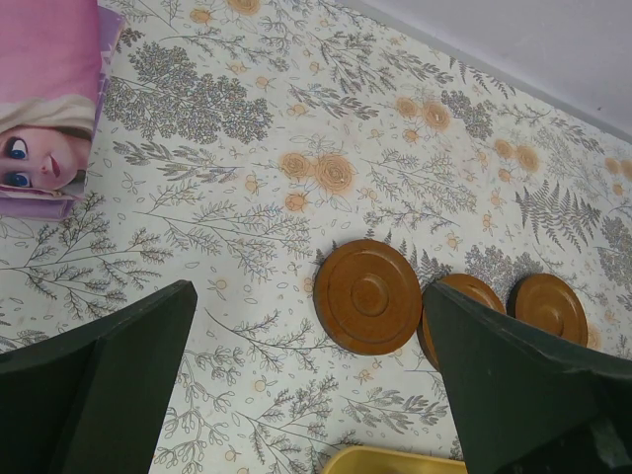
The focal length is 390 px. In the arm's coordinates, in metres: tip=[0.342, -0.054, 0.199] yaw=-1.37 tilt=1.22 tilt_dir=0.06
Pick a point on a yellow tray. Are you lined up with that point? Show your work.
Yellow tray: at (358, 459)
Going straight down, the gripper lands at: (232, 332)
Error right in the picture ≈ 0.108 m
Error up in the picture ≈ -0.100 m
Picture right, in the arm's axes = (cos(yaw), sin(yaw)) = (cos(-1.37), sin(-1.37)) = (0.199, -0.980)
Picture up, in the arm's axes = (-sin(yaw), cos(yaw)) = (0.980, 0.199)
Move = error right × picture right + error up × picture up = 0.108 × (0.199, -0.980) + (-0.100) × (0.980, 0.199) = (-0.077, -0.126) m
Target = tip + move = (0.342, -0.054) + (-0.077, -0.126) = (0.265, -0.180) m
Length of the move = √((-0.077)² + (-0.126)²) = 0.148 m
Lined up (within 0.02 m)? 0.148 ≥ 0.02, so no
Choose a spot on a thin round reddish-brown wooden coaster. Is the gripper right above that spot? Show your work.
Thin round reddish-brown wooden coaster: at (547, 305)
Going straight down, the gripper lands at: (232, 332)
Error right in the picture ≈ 0.353 m
Error up in the picture ≈ 0.039 m
Picture right, in the arm's axes = (cos(yaw), sin(yaw)) = (cos(-1.37), sin(-1.37)) = (0.199, -0.980)
Picture up, in the arm's axes = (-sin(yaw), cos(yaw)) = (0.980, 0.199)
Move = error right × picture right + error up × picture up = 0.353 × (0.199, -0.980) + 0.039 × (0.980, 0.199) = (0.108, -0.338) m
Target = tip + move = (0.342, -0.054) + (0.108, -0.338) = (0.450, -0.392) m
Length of the move = √(0.108² + (-0.338)²) = 0.355 m
Lined up (within 0.02 m)? 0.355 ≥ 0.02, so no
